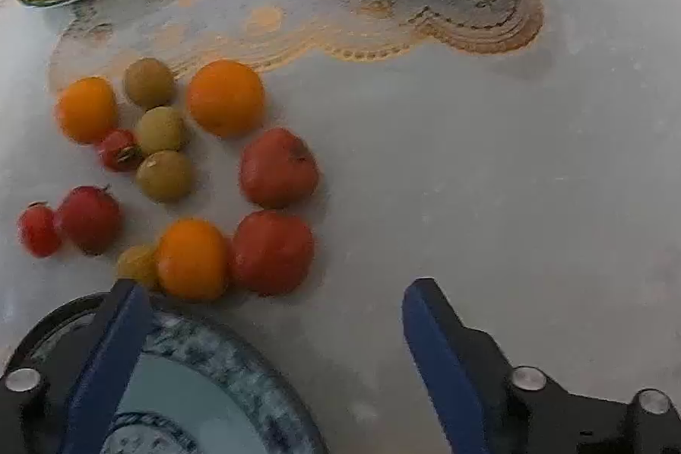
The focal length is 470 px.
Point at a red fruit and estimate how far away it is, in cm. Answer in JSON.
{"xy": [277, 173], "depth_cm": 18.0}
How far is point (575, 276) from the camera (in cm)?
15.6
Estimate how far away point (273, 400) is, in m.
0.161
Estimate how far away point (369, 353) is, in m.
0.171
